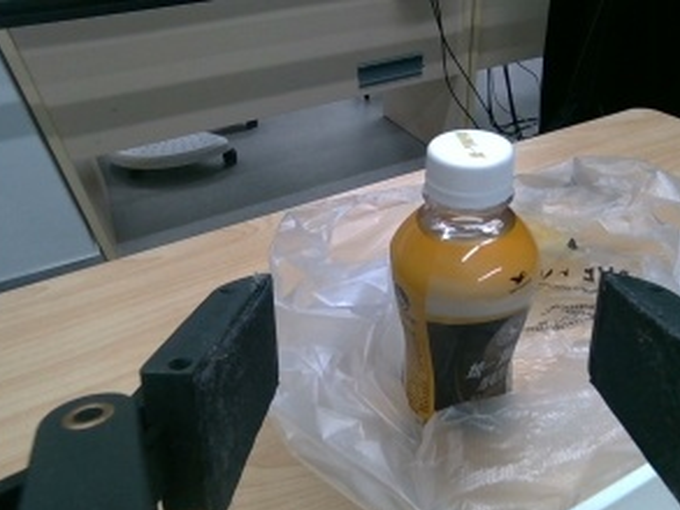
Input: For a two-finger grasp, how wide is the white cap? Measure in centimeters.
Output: 2.9
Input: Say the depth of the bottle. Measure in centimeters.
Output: 17.6
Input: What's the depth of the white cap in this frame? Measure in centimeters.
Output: 16.5
